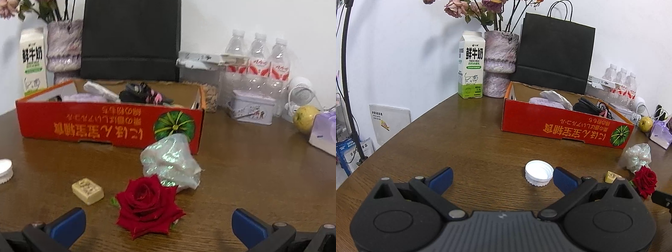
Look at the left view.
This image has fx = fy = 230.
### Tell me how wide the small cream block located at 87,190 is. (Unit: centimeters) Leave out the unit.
2.5

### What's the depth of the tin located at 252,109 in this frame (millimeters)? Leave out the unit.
485

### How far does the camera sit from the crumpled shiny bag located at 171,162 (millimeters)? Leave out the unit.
212

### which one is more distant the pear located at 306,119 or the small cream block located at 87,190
pear

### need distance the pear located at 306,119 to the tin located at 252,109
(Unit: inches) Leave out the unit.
5.2

